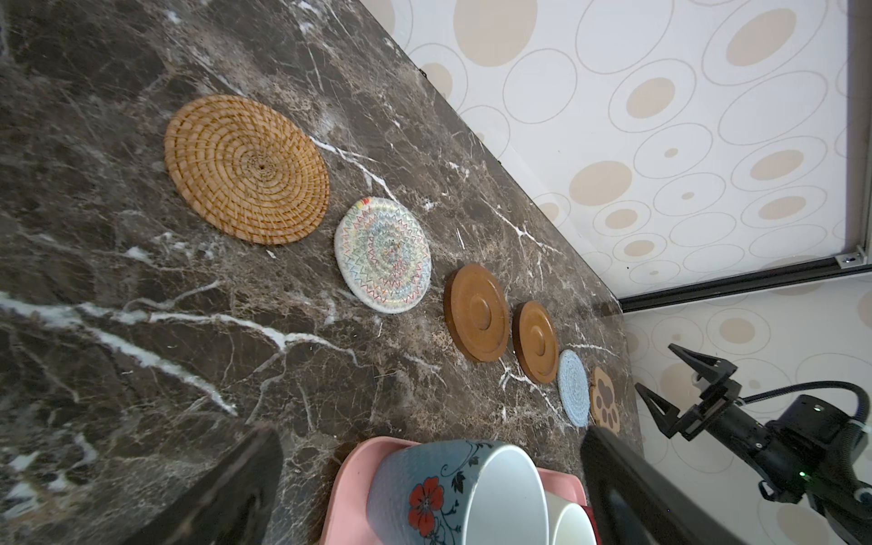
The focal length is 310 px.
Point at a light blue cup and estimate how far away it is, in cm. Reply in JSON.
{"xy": [452, 492], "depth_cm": 16.0}
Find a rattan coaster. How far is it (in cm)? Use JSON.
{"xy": [246, 169], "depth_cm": 21.7}
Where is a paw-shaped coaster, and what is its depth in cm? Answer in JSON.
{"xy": [604, 409], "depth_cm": 55.4}
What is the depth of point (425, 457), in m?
0.200
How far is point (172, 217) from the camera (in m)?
0.184
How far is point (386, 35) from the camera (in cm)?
38.2
